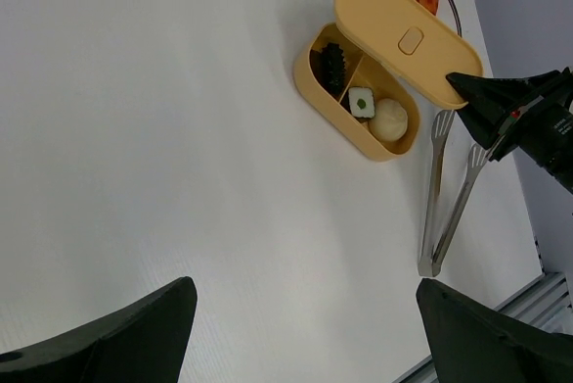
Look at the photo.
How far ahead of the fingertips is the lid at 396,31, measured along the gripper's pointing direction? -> Roughly 368mm ahead of the tips.
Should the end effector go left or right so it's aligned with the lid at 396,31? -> Right, judging by the image.
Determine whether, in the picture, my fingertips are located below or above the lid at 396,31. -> In the picture, the fingertips are below the lid at 396,31.
